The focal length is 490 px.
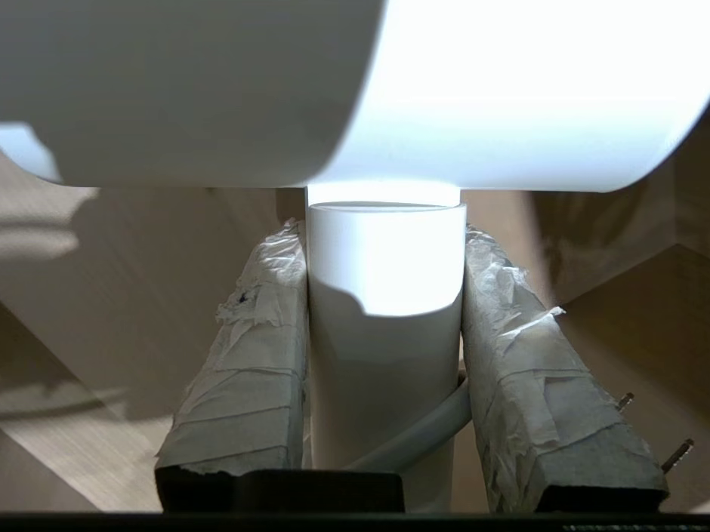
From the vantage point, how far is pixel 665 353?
0.24 m

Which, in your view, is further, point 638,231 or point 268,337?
point 638,231

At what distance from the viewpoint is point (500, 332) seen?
0.317 feet

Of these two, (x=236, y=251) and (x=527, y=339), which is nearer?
(x=527, y=339)

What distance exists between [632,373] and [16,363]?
0.30 metres

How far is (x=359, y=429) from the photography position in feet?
0.37

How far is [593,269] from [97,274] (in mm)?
266

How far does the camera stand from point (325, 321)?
10.8 centimetres

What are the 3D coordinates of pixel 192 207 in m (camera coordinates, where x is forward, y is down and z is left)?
(0.212, -0.026, 0.071)

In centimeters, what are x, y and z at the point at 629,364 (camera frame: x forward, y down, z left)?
(24.8, 5.0, -13.9)

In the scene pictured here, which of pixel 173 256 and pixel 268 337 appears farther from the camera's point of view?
pixel 173 256

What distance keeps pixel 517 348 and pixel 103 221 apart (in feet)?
0.59

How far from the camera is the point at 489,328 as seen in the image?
9.9 centimetres

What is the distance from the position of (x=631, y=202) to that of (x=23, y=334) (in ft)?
1.04

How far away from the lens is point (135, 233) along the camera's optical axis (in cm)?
20.9

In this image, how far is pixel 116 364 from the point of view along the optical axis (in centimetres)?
23.2

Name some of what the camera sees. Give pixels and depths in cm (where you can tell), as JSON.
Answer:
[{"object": "drawer floor", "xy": [119, 296], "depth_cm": 21.9}, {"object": "barrel", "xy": [338, 85]}, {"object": "handle", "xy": [384, 296]}]

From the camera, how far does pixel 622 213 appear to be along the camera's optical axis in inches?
10.86
